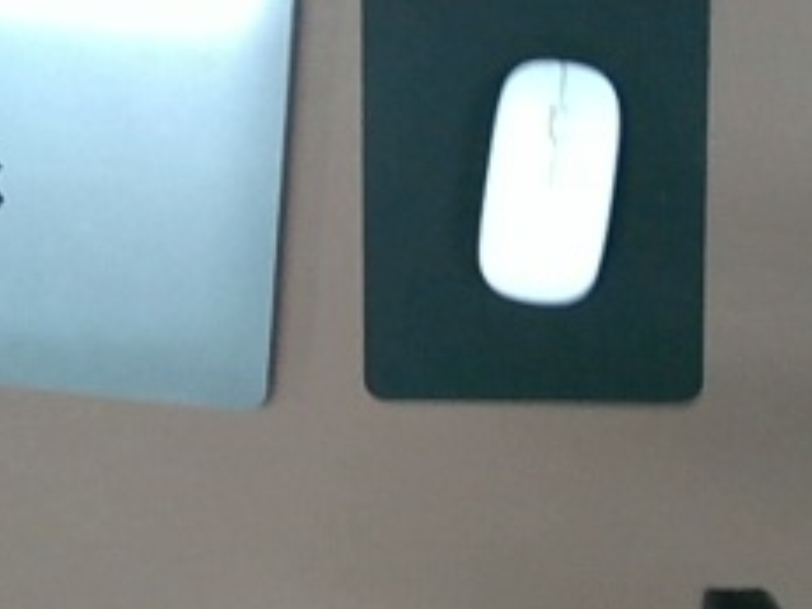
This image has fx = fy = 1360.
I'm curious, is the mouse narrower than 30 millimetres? No
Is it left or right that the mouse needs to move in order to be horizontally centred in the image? Left
